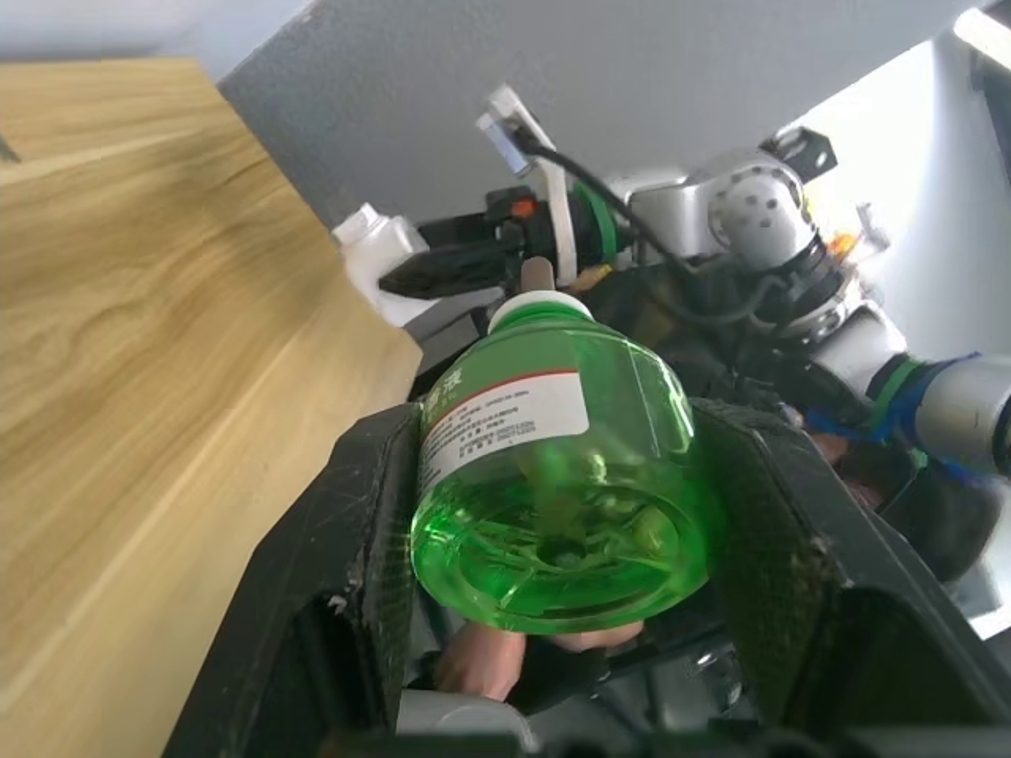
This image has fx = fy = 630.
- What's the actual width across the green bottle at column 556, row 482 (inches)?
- I'd say 1.3 in.
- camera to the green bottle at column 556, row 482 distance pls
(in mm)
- Close to 72 mm.
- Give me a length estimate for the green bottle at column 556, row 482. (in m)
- I'd guess 0.058 m.
